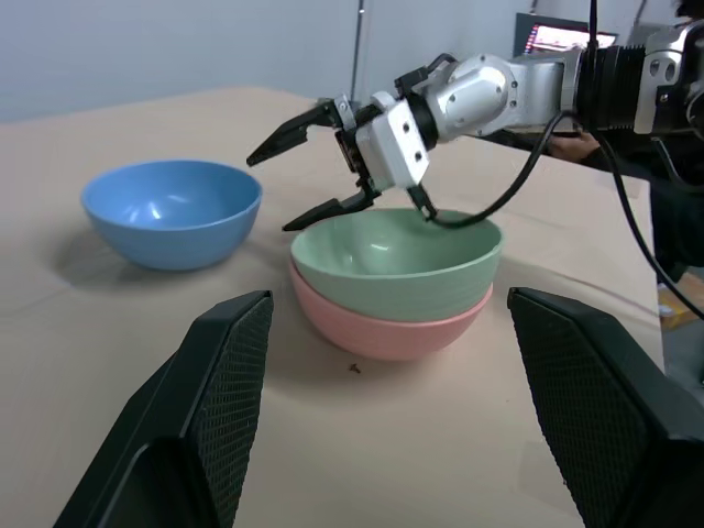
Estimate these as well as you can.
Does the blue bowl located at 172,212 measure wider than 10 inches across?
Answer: No.
